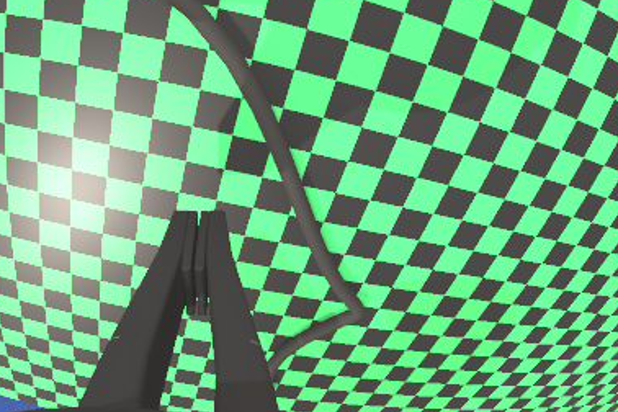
Looking down from my wrist, is the surface at (x=434, y=365) off to my left? Yes or no?
Answer:
no
How much distance separates the camera from the surface at (x=434, y=365)? Round it.
Answer:
around 19 cm
